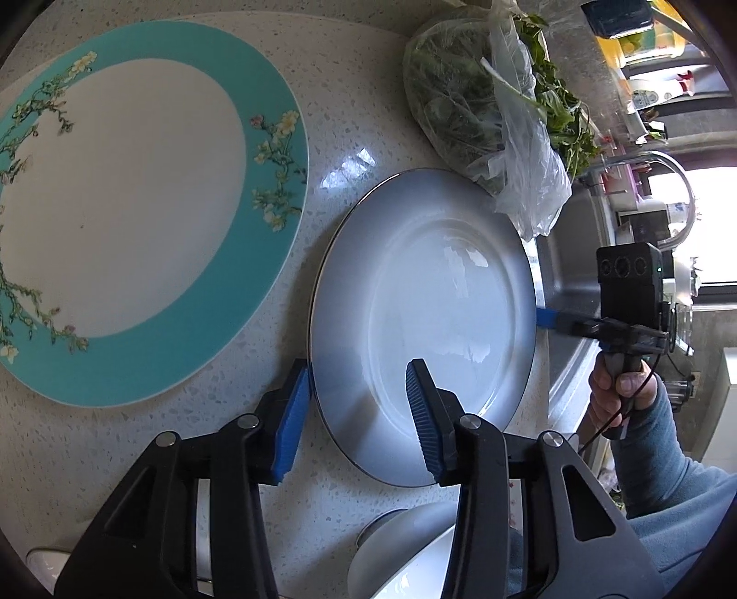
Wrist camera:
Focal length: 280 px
the large teal-rimmed floral plate at <125, 203> range from camera (mm) ... 88
the spot at pixel <380, 111> observed depth (mm) ... 158
the spot at pixel <278, 318> observed depth (mm) ... 131
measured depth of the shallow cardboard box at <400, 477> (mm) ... Not visible.
